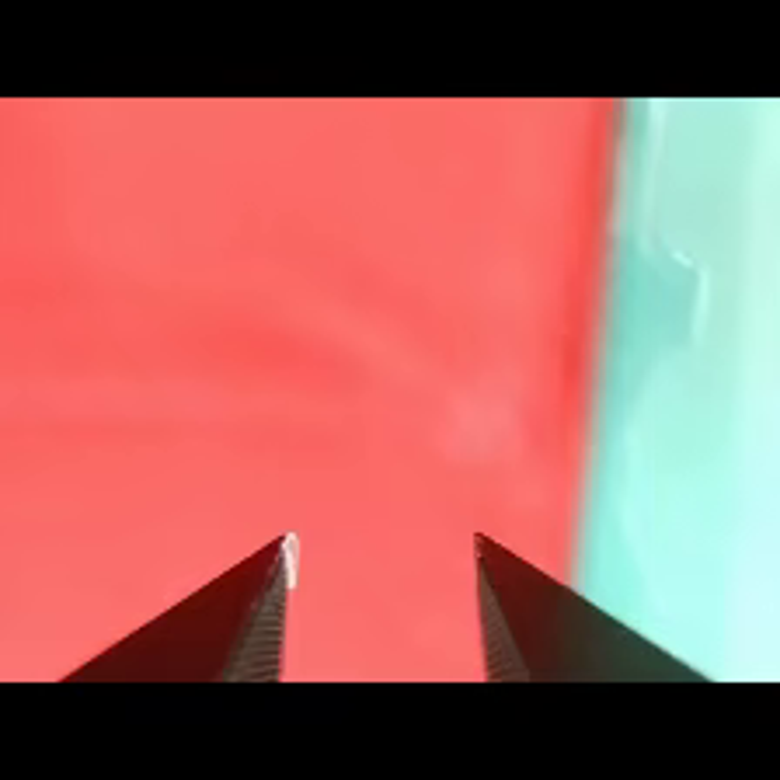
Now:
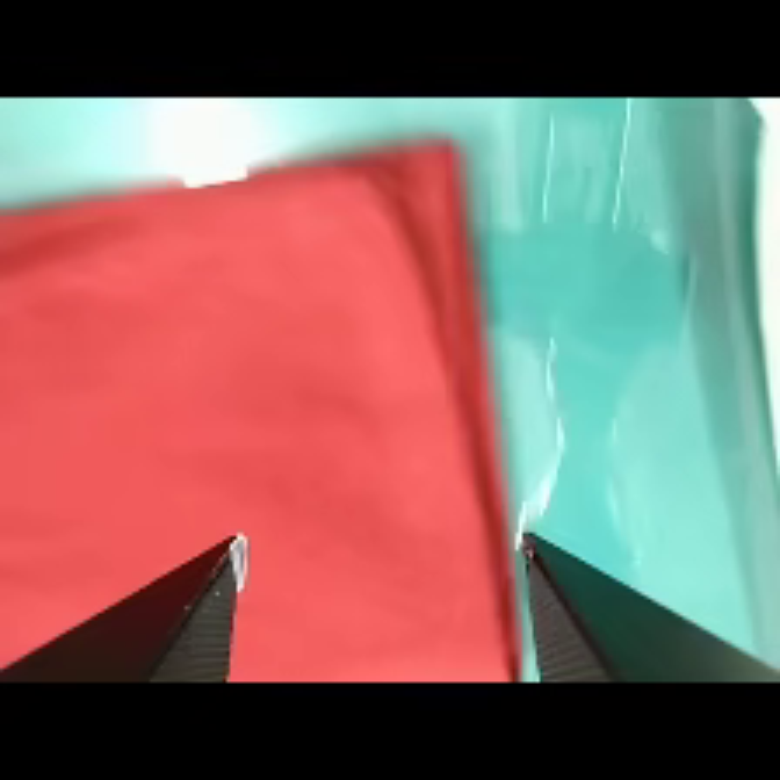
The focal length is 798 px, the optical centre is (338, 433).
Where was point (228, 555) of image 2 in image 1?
on the gripper
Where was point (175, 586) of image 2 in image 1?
on the gripper
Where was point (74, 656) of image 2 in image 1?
on the gripper
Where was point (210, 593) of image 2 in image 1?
on the gripper
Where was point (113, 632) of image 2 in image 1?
on the gripper
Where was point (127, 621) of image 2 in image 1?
on the gripper
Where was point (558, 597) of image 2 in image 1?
on the gripper
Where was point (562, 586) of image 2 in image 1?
on the gripper
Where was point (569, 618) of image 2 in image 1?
on the gripper
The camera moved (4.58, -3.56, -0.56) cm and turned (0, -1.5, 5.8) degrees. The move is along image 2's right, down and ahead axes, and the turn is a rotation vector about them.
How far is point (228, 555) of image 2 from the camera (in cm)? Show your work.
Same point in image 1: it moves with the camera, so can't triangulate
Depth ≈ 15.5 cm
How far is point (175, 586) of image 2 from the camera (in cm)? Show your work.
Same point in image 1: it moves with the camera, so can't triangulate
Depth ≈ 13.8 cm
